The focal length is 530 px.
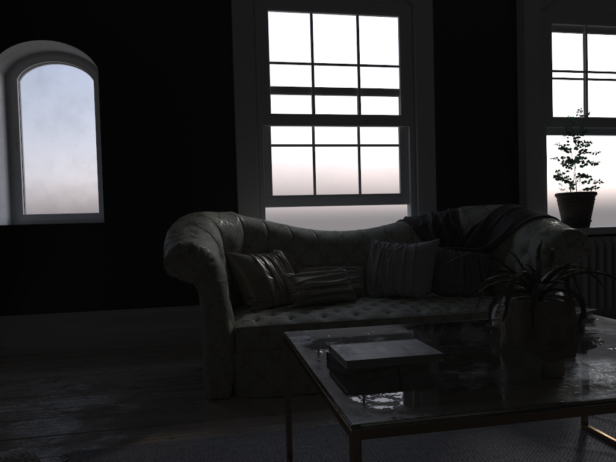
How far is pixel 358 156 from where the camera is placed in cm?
493

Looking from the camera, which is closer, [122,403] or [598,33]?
[122,403]

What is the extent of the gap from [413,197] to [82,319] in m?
3.12

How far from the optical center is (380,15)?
4.86 meters

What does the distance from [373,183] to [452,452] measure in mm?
3014

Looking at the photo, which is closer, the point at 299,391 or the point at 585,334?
the point at 585,334

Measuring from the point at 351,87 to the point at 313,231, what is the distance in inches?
57.2

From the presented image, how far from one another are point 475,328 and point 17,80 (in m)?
4.44

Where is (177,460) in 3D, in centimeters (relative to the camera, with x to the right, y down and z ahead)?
(-57, 96, 233)

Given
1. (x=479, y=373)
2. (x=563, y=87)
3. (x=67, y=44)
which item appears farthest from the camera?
(x=563, y=87)

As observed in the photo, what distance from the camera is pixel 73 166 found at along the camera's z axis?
483cm

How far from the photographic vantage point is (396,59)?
4926 mm

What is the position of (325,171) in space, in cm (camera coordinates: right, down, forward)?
(16, -64, 489)

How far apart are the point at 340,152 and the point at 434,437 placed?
9.77 ft

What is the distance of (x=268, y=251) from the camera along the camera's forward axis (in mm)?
4121

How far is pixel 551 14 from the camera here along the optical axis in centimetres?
518

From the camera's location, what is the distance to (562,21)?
520 cm

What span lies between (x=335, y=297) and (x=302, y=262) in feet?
1.72

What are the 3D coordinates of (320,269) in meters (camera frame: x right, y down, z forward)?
(0.09, 0.22, 4.09)

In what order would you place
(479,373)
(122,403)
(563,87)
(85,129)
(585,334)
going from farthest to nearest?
(563,87), (85,129), (122,403), (585,334), (479,373)

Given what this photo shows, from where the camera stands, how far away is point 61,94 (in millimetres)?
4790

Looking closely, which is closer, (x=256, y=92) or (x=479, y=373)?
(x=479, y=373)

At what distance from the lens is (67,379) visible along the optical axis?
12.1 feet
